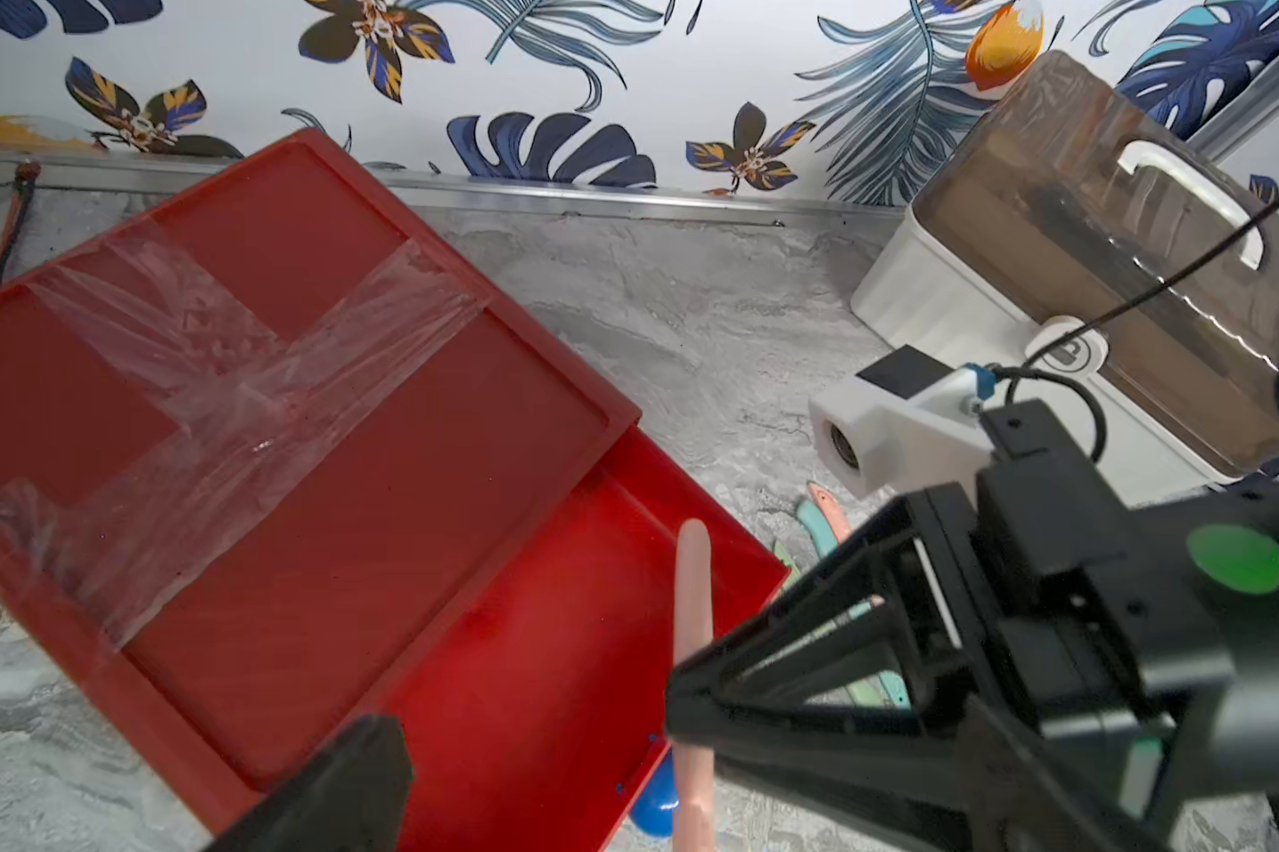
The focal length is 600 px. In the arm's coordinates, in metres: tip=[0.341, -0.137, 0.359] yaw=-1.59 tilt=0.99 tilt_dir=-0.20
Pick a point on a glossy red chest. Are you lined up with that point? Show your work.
Glossy red chest: pixel (448, 480)
Going straight down, the gripper lands at: (587, 754)
Error right in the picture ~ -0.062 m
Error up in the picture ~ 0.087 m
Picture right, in the arm's axes = (cos(yaw), sin(yaw)) = (cos(-1.59), sin(-1.59)) = (-0.019, -1.000)
Picture up, in the arm's axes = (-sin(yaw), cos(yaw)) = (1.000, -0.019)
Move = error right * picture right + error up * picture up = -0.062 * (-0.019, -1.000) + 0.087 * (1.000, -0.019) = (0.088, 0.060) m
New position = tip + move = (0.341, -0.137) + (0.088, 0.060) = (0.429, -0.077) m
Length of the move = sqrt(0.088**2 + 0.060**2) = 0.107 m
Lined up (within 0.02 m)? 0.107 >= 0.02, so no
